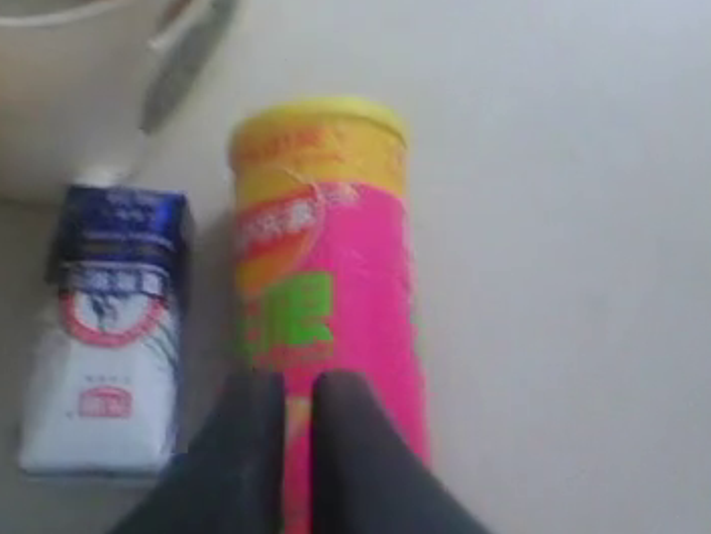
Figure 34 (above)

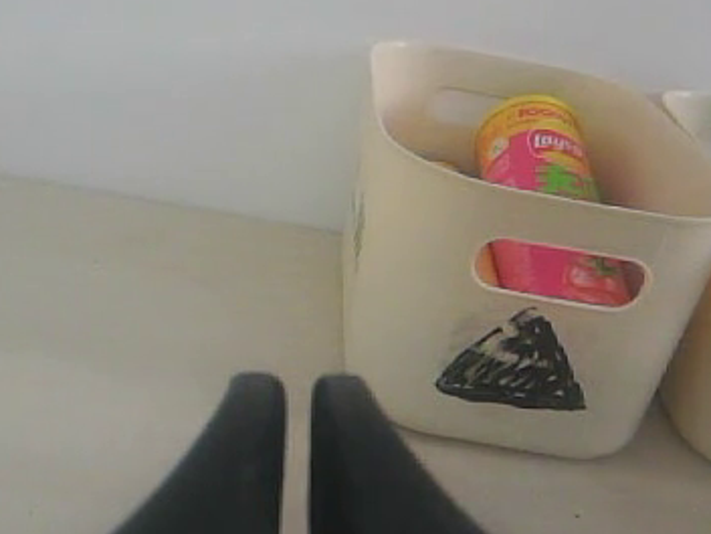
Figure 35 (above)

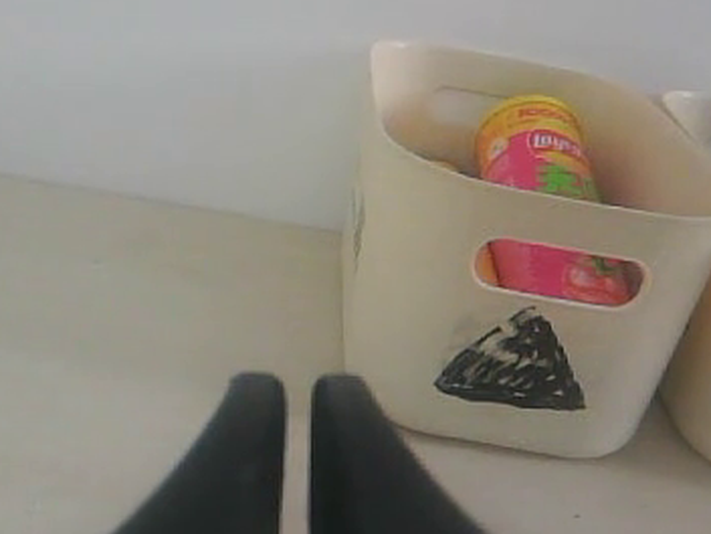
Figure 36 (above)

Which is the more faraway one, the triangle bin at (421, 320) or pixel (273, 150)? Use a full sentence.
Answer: Comparing the triangle bin at (421, 320) with pixel (273, 150), the object at greater depth is pixel (273, 150).
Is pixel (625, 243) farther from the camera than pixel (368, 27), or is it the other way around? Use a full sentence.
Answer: Ranking pixel (625, 243) and pixel (368, 27) by depth, the farther comes out as pixel (368, 27).
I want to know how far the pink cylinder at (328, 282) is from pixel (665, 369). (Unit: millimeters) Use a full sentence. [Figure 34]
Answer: Going straight from the pink cylinder at (328, 282) to pixel (665, 369) covers 157 mm.
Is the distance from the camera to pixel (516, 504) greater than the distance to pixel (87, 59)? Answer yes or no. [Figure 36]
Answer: No.
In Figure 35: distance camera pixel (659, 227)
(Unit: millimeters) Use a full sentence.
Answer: By my estimate, pixel (659, 227) is 430 mm from the camera.
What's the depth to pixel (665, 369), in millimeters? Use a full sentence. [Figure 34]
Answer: The depth at pixel (665, 369) is 402 mm.
